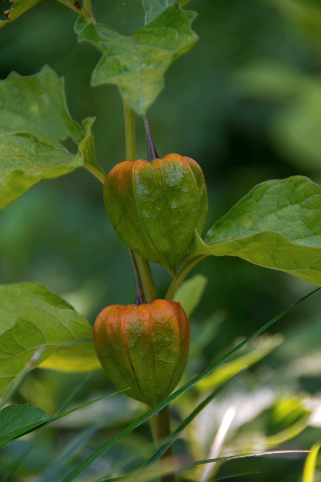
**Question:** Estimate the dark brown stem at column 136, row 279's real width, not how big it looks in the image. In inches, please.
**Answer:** Around 0.1 in across.

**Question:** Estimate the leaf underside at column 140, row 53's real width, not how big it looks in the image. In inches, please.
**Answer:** Around 1.8 in across.

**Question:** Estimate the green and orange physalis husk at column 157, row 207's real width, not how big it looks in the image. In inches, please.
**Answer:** Around 1.6 in across.

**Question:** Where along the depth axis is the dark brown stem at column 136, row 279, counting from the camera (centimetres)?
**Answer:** Close to 28.9 cm.

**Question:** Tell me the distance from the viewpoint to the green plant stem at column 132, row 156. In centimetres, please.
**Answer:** Close to 28.6 cm.

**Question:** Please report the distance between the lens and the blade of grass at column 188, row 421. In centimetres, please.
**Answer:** 27.4 cm from the camera.

